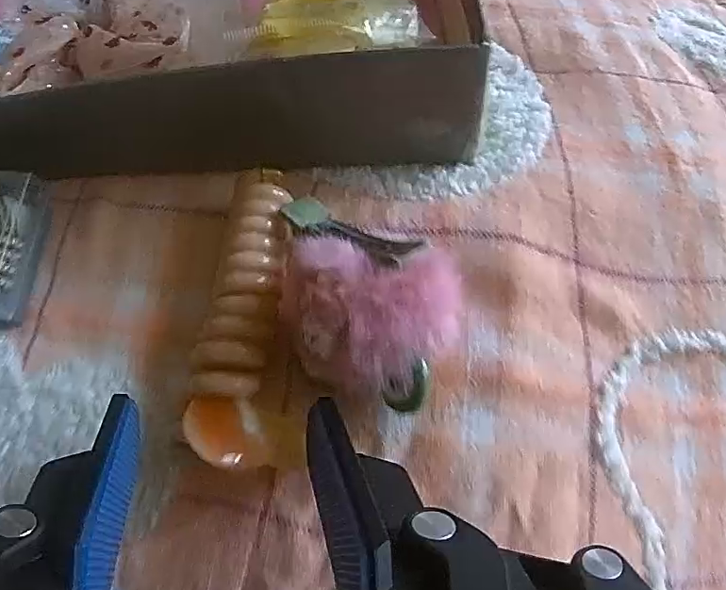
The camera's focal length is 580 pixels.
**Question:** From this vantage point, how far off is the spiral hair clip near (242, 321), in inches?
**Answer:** 5.2 in or so.

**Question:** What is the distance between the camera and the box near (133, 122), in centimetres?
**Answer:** The depth is 14.9 cm.

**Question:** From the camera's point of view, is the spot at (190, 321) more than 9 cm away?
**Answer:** yes

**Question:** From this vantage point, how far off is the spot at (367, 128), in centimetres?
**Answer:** It's 15.5 cm away.

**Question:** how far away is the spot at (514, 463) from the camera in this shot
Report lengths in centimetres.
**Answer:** Approximately 12.5 cm.

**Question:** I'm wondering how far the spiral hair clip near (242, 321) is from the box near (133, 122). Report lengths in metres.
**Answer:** My estimate is 0.068 m.

